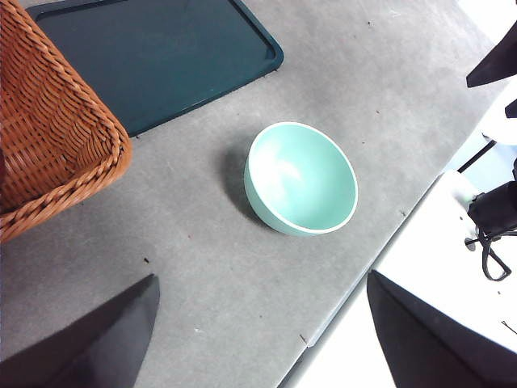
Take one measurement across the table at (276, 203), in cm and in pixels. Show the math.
True size ≈ 25.9 cm
Opposite edges: (185, 114), (357, 282)
Apparent size = √((357 - 185)² + (282 - 114)²) = 240 px
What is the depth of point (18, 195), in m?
0.286
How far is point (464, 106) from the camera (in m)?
0.656
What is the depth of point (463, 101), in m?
0.662
